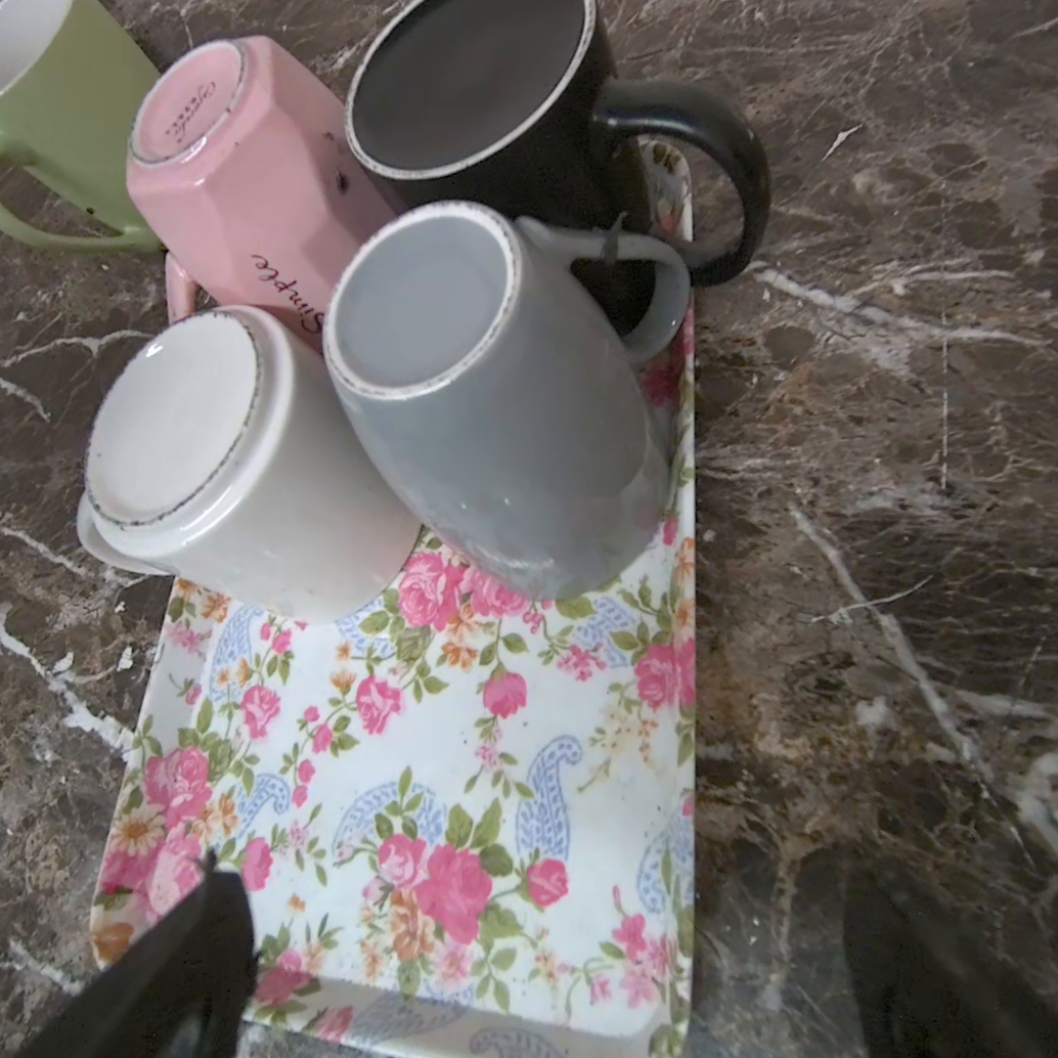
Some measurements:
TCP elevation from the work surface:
11.7cm
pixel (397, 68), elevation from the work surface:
9.9cm
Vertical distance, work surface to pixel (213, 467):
8.7cm
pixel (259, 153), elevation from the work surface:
10.7cm
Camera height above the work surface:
21.7cm
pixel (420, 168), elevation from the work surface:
10.0cm
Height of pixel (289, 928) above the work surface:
0.0cm
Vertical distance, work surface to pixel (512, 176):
9.2cm
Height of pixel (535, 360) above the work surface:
9.5cm
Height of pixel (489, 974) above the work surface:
0.0cm
